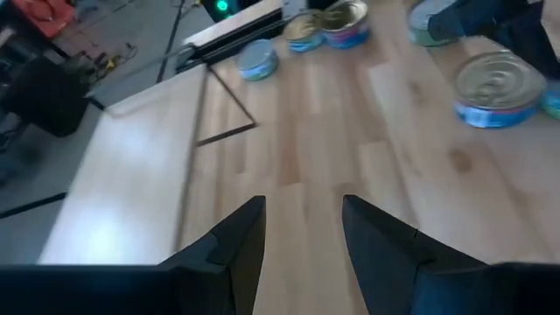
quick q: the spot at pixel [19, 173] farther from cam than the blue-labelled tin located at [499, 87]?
Yes
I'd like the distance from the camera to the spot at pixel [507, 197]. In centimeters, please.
~28.4 cm
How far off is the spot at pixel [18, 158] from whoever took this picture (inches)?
~127.0 in
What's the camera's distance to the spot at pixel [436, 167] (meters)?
~0.330 m
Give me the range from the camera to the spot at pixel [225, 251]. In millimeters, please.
~63 mm
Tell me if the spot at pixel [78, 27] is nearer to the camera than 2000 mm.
No
